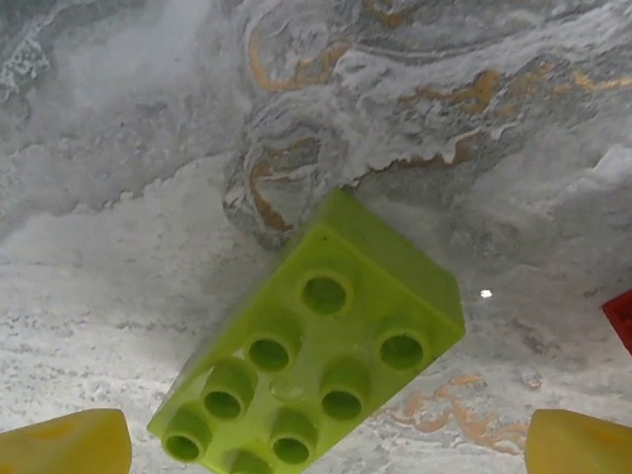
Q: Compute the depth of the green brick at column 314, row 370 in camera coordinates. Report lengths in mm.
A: 90 mm.
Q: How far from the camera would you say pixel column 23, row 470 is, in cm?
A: 6.7 cm.
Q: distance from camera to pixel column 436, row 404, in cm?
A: 11.3 cm.
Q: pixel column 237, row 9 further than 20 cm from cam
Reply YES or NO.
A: NO.
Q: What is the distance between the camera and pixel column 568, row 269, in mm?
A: 95 mm.
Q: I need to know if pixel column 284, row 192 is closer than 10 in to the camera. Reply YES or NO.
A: YES.
